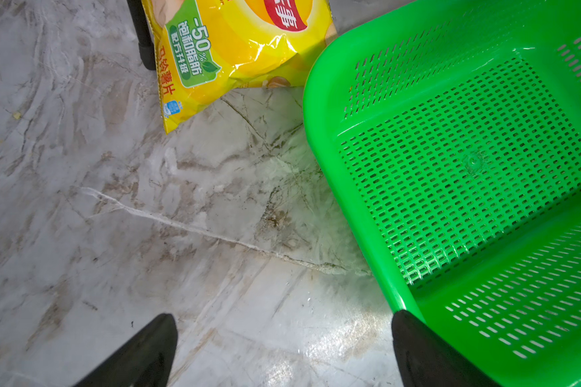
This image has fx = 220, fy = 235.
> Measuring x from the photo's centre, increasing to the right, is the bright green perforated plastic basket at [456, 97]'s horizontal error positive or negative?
positive
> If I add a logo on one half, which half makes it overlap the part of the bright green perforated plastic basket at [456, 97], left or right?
right
